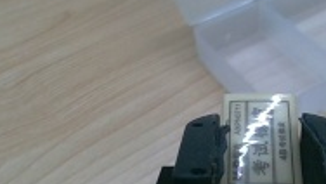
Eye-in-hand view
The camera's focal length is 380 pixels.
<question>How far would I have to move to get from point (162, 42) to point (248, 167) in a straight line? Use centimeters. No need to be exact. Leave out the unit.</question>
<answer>14</answer>
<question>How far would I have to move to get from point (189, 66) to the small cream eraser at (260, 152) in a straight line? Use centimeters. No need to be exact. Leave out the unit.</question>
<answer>12</answer>
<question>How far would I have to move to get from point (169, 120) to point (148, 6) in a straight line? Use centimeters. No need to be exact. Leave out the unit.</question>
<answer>10</answer>
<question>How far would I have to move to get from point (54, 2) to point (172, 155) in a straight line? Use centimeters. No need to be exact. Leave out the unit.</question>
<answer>15</answer>
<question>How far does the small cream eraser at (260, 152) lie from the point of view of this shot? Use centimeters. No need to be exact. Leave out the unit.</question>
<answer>9</answer>
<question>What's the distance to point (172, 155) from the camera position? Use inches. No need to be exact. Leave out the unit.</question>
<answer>7</answer>
